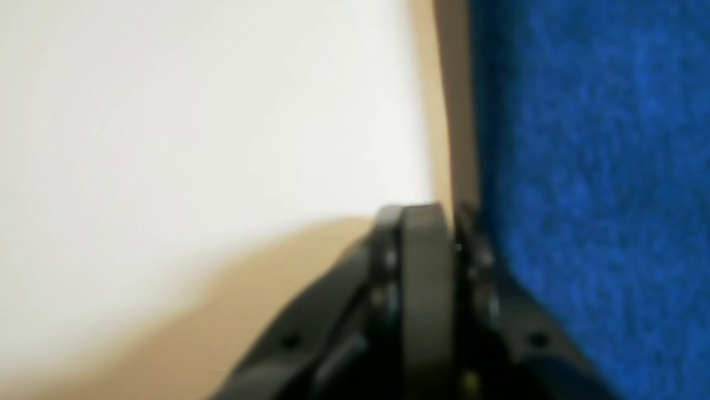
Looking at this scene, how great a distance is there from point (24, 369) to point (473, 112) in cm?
9.5

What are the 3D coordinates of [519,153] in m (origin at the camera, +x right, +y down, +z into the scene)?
(0.031, -0.009, 0.117)

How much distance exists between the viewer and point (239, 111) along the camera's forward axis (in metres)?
0.122

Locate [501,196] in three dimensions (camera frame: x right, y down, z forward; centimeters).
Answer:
(2.8, -0.1, 11.6)

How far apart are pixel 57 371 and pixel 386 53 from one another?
0.278 ft

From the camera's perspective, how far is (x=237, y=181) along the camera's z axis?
120mm

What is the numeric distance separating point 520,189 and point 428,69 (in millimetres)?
29

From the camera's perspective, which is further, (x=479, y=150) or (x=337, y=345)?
(x=479, y=150)

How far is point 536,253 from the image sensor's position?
116 millimetres

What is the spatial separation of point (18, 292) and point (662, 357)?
122mm

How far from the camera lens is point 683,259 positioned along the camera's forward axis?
0.117 metres

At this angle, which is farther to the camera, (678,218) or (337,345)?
(678,218)

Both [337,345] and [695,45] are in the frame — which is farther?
[695,45]

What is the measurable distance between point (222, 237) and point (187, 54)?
1.36 inches

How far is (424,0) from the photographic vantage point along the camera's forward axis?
0.125 meters

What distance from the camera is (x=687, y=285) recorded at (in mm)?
117

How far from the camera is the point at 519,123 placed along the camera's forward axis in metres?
0.117

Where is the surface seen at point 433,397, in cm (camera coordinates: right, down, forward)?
(1.3, 3.2, 9.6)

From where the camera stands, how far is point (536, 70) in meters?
0.117

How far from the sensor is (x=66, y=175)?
12.1cm

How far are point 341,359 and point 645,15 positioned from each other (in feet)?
0.296
